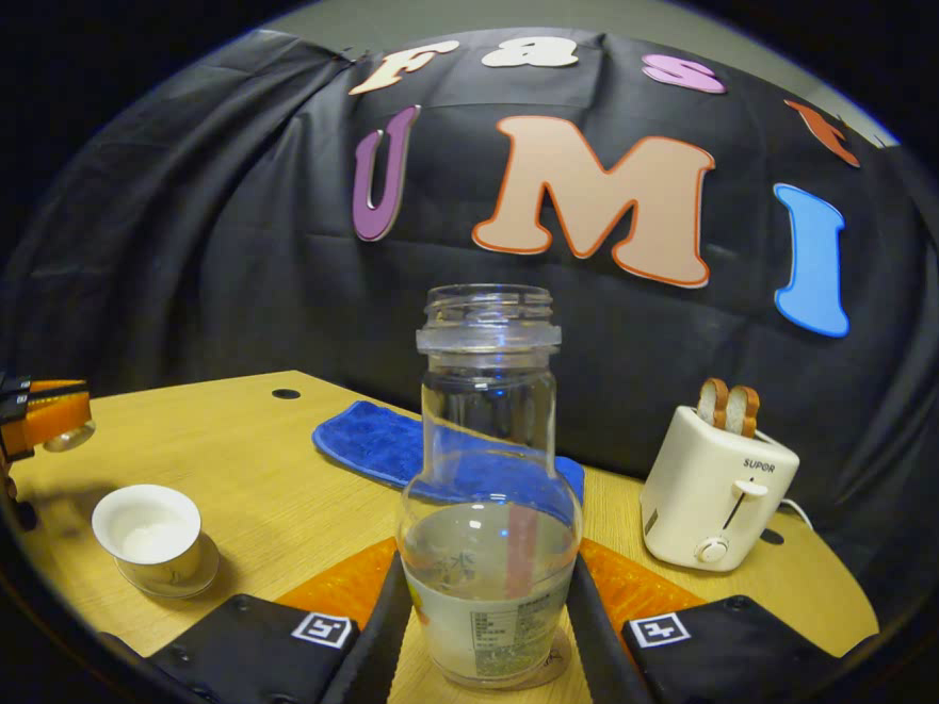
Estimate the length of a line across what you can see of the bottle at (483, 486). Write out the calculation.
Physical span ~ 5.2 cm
Opposite edges: (407, 486), (569, 486)
Apparent span = 569 - 407 = 162 px
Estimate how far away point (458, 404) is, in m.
0.091
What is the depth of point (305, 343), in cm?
70.8
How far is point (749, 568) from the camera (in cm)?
25.5
